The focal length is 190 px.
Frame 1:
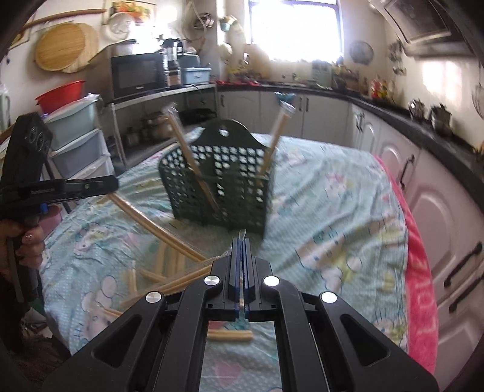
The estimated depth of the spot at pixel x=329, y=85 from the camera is 160.0 centimeters.
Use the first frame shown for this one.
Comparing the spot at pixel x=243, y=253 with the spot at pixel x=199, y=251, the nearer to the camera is the spot at pixel x=243, y=253.
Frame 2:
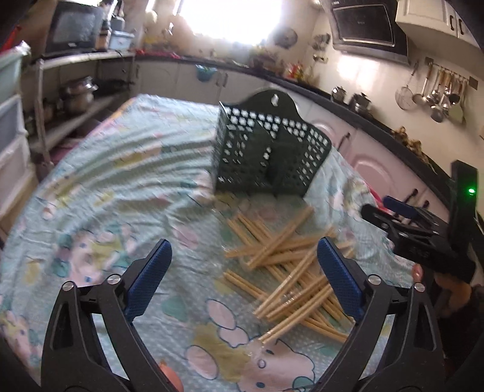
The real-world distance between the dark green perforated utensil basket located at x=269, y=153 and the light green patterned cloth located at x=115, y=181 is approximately 23.6 centimeters.
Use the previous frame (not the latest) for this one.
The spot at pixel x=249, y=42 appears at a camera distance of 165.3 centimeters.
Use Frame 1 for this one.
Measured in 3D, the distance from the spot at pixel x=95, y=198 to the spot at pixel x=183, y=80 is 125.1 centimeters.
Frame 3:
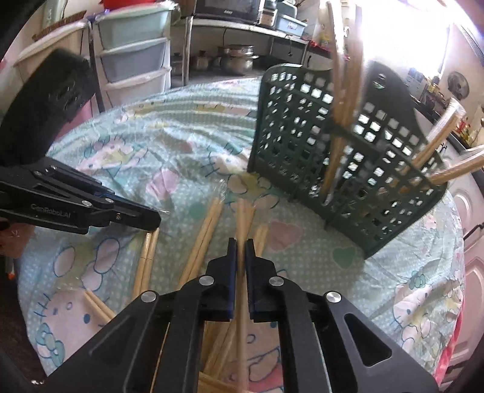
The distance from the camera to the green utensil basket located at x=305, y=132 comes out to 14.1 centimeters.
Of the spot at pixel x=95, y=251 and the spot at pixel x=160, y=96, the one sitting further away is the spot at pixel x=160, y=96.
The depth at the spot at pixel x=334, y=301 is 6.1 centimeters.
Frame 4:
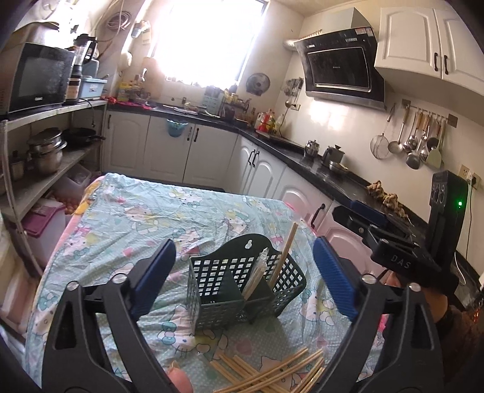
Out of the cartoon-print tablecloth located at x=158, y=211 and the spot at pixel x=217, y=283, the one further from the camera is the cartoon-print tablecloth located at x=158, y=211.
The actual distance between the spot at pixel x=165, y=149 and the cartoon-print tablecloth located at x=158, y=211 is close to 121.4 centimeters.
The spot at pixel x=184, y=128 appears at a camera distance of 147.4 centimeters.
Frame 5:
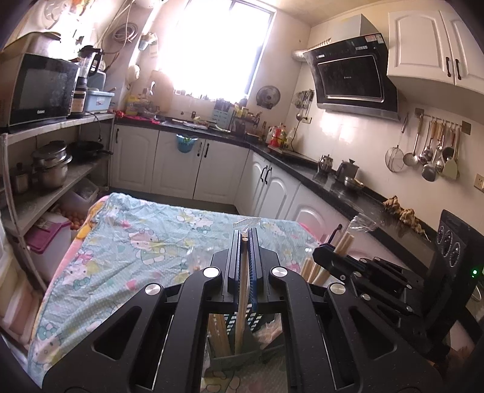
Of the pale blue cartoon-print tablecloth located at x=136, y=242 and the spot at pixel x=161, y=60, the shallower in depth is the pale blue cartoon-print tablecloth located at x=136, y=242.
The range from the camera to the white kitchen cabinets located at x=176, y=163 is 154.3 centimeters.
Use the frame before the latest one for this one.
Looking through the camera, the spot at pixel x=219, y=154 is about 173.7 centimeters away.
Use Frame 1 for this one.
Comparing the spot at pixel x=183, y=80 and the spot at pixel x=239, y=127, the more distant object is the spot at pixel x=183, y=80.
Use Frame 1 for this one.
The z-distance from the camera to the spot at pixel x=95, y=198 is 39.5 centimeters.
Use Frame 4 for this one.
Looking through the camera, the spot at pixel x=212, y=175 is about 182.1 centimeters away.
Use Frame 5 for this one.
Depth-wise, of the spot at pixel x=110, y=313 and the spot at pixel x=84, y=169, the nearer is the spot at pixel x=110, y=313.
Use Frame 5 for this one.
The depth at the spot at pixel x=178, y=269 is 37.4 centimeters.
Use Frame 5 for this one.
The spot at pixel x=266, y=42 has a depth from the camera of 175.9 centimeters.
